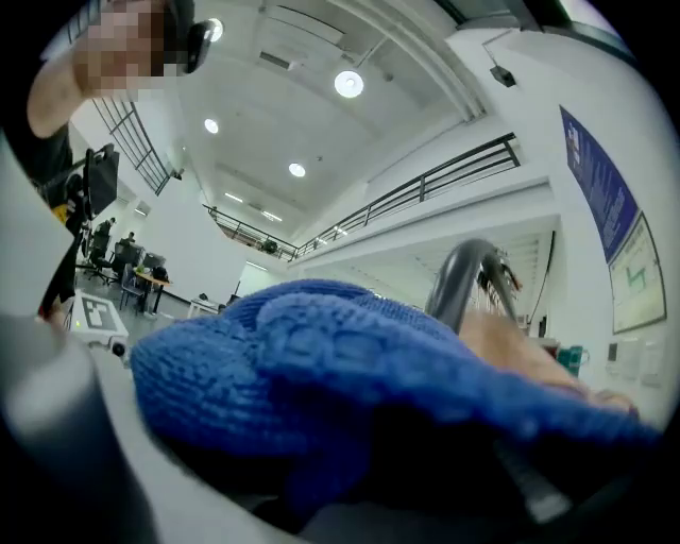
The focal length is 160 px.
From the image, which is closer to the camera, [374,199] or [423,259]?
[423,259]

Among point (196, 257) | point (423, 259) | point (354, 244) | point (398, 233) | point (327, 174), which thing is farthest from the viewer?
point (327, 174)

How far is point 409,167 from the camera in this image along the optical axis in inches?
105.27

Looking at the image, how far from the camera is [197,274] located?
330.1 centimetres

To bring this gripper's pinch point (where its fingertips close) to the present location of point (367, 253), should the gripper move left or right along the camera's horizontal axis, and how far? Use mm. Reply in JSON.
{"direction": "right", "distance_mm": 407}

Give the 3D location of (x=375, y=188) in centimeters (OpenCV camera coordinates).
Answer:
(80.2, -190.5, 347.2)

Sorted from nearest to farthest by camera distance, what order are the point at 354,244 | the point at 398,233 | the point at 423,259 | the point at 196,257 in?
the point at 398,233, the point at 423,259, the point at 354,244, the point at 196,257

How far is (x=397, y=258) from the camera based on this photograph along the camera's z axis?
2.400 meters

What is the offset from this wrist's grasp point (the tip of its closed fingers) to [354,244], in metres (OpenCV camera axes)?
(0.242, -0.505, 2.732)

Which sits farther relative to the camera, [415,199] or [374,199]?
[374,199]

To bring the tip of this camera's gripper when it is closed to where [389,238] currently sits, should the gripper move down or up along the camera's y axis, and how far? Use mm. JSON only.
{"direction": "up", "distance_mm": 484}

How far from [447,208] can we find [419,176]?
3.871ft

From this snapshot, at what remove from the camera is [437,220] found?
1.515m

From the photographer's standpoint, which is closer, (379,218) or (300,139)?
(379,218)

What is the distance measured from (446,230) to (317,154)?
13.289ft

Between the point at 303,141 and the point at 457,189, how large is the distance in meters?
4.027

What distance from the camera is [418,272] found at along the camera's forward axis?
2704mm

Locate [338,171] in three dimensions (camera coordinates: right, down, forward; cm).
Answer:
(-7.8, -282.2, 417.8)

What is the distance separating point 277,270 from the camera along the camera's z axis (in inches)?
218.11

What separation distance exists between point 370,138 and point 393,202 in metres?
1.995

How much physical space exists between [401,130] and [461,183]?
2.298 m

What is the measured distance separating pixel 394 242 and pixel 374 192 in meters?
2.033

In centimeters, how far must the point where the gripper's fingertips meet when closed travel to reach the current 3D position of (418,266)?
273.1

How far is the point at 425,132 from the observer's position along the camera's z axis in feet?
7.689

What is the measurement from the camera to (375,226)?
237.6 centimetres

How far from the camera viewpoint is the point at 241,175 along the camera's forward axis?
15.639 feet

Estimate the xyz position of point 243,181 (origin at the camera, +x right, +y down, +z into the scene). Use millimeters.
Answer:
(-3614, -3314, 5000)
